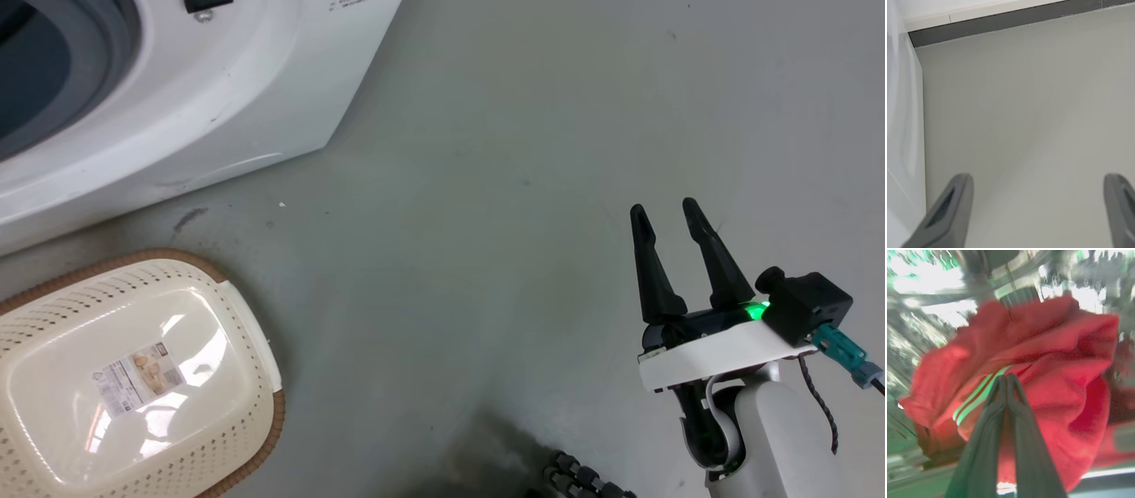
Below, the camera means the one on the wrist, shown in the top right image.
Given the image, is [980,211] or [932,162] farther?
[932,162]

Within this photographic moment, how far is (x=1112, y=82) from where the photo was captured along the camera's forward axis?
2.312 ft

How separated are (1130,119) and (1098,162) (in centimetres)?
12.0

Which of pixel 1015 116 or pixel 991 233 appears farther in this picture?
pixel 1015 116

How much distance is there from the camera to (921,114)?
697mm

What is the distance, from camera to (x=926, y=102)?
756 millimetres

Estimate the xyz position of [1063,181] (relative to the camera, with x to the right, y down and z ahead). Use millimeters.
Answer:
(87, 96, 550)

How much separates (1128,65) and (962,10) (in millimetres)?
426

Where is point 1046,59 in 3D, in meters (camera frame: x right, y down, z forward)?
(0.082, -0.148, 0.794)

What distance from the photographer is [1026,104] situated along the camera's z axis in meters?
0.696

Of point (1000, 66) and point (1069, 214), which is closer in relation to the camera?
point (1069, 214)

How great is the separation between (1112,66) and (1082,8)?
9.68 inches

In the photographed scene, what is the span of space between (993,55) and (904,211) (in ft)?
1.649

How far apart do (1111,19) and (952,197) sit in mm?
869

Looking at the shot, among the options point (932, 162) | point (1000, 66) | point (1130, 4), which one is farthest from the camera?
point (1130, 4)

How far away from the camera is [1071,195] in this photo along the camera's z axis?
529mm

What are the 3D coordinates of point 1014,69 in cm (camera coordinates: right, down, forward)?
(0.7, -12.3, 78.6)

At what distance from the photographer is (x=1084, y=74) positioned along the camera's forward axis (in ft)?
2.420

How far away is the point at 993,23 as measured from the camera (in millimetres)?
909

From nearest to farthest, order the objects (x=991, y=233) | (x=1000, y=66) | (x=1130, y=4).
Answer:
(x=991, y=233) < (x=1000, y=66) < (x=1130, y=4)

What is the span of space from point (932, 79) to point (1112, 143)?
1.468ft

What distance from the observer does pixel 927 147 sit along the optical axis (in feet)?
2.156

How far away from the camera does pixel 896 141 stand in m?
0.484
